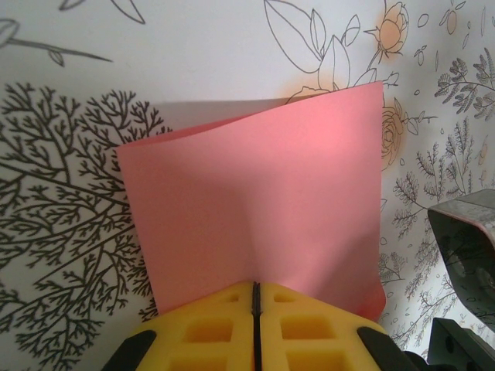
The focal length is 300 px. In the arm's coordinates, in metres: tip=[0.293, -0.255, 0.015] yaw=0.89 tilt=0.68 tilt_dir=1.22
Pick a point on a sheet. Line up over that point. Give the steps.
Sheet: pixel (255, 194)
Where the gripper would land: (253, 294)
Offset right in the image ~ -0.001 m
Offset up in the image ~ 0.033 m
Image right, in the arm's axes = (cos(yaw), sin(yaw)) = (cos(0.89), sin(0.89)) = (0.629, 0.777)
Image up, in the arm's axes = (-sin(yaw), cos(yaw)) = (-0.777, 0.629)
Move = offset right * image right + offset up * image up = -0.001 * (0.629, 0.777) + 0.033 * (-0.777, 0.629) = (-0.026, 0.020) m
Goal = tip + move = (0.293, -0.255) + (-0.026, 0.020) = (0.267, -0.235) m
Length of the move = sqrt((-0.026)**2 + 0.020**2) = 0.033 m
Already lined up (within 0.02 m)? 0.033 >= 0.02, so no
